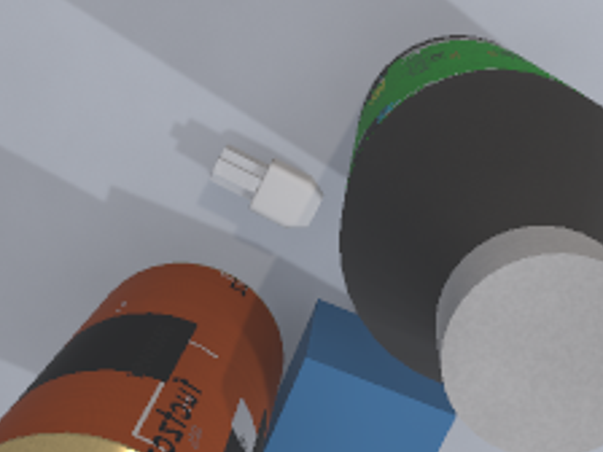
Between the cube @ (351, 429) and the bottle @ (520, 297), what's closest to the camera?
bottle
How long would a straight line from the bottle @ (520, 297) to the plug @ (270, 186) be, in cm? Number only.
17.1
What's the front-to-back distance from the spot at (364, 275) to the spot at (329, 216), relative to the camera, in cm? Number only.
13.2
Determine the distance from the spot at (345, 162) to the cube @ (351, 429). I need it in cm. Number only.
8.5
